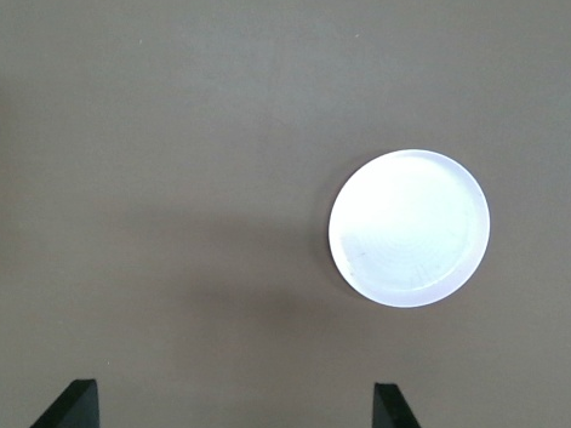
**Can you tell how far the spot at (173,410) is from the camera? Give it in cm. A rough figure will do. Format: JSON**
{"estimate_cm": 59}

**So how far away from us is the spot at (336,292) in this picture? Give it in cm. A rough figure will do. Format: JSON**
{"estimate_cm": 57}

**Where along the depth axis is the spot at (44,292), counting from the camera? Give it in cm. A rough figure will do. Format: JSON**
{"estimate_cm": 57}

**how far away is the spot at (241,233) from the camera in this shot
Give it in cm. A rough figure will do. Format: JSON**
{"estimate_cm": 56}

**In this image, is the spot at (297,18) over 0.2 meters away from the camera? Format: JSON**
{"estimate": true}

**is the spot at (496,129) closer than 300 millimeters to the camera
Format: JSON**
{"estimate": false}

